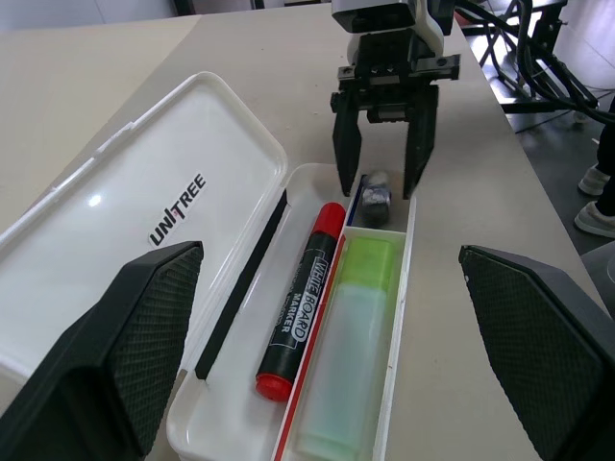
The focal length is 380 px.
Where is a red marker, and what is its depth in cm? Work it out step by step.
Location: (300, 289)
Opposite edges: (286, 296), (316, 306)
Size in pixels = √((316 − 286)² + (306 − 296)²) = 32 px
Physical size ≈ 1.7 cm
Distance from the camera = focal length × physical size ÷ size in pixels = 380 × 1.7 ÷ 32 = 20.2 cm
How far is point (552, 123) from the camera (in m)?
1.283
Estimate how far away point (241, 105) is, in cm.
23.5
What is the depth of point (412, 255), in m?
0.230
